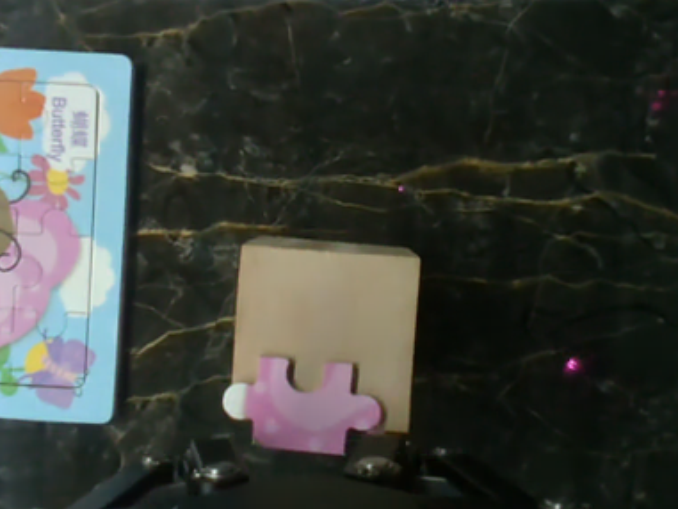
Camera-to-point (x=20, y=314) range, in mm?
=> 321
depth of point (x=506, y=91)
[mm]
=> 318
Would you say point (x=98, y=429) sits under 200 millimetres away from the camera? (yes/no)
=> no
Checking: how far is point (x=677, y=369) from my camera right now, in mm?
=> 326
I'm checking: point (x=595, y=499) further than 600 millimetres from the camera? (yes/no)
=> no
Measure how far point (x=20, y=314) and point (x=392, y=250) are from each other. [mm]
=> 153
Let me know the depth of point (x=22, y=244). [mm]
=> 319
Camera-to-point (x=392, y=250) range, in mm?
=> 288
